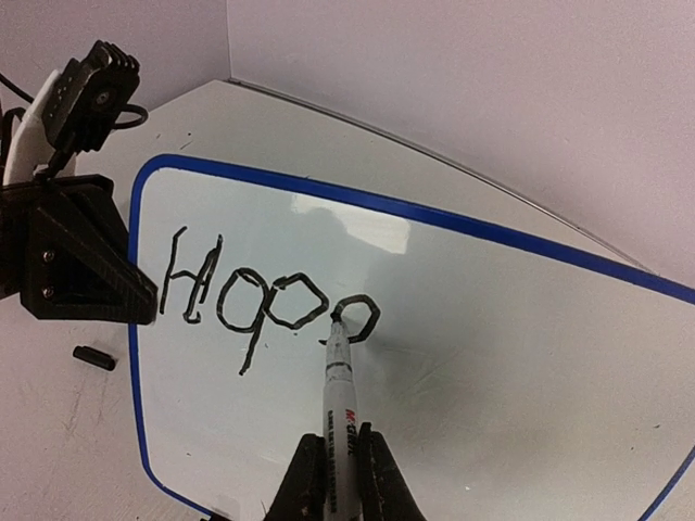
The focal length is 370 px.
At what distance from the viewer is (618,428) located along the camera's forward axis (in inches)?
4.98

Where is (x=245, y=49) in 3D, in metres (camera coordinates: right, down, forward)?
(-0.179, -0.401, 0.618)

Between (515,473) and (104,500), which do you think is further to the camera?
(104,500)

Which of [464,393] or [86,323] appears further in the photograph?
[86,323]

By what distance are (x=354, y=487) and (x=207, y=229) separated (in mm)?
116

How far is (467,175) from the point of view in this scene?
48.3 cm

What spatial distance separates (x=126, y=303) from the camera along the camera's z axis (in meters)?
0.160

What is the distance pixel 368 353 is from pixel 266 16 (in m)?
0.623

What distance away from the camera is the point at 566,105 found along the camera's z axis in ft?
1.243

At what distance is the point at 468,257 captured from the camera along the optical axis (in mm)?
128

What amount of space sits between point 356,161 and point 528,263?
1.268 feet

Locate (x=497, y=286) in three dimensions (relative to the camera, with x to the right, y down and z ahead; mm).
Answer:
(57, 9, 128)

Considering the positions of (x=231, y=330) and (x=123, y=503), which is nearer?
(x=231, y=330)

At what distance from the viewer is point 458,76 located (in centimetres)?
44.3

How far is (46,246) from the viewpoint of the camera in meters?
0.147

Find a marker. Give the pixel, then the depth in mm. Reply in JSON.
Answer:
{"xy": [340, 382], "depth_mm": 110}

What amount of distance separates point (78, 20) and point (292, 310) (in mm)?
552

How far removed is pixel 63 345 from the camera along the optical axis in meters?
0.275
